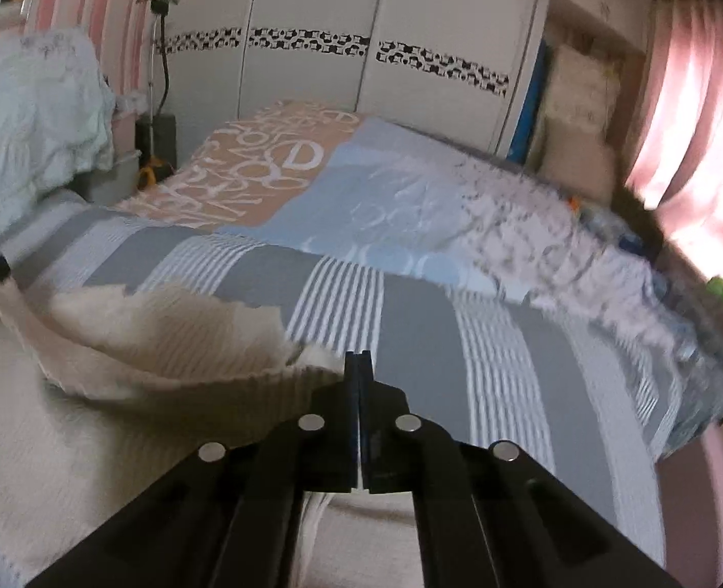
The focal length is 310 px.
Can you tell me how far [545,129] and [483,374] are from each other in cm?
228.8

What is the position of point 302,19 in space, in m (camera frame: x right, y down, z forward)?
(-0.391, -1.892, 1.530)

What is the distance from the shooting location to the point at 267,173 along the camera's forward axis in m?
1.000

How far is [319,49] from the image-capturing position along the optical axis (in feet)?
5.493

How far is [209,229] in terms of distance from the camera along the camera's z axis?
2.303ft

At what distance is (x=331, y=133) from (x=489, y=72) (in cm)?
128.4

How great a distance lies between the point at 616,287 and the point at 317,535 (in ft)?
3.812

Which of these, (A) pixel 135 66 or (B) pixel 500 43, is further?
(A) pixel 135 66

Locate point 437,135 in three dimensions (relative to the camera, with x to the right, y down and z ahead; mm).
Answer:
(511, -1048, 1873)

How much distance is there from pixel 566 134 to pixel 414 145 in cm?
128.2

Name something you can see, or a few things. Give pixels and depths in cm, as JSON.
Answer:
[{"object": "sweater", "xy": [157, 345], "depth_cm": 23.1}]

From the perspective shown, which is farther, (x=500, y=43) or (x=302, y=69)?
(x=302, y=69)

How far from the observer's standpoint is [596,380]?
306mm

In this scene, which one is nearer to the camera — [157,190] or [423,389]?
[423,389]

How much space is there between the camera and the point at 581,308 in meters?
0.695

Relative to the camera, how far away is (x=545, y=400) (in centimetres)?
27.4

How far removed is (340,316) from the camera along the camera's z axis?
1.038ft

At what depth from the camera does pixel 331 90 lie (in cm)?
185.5
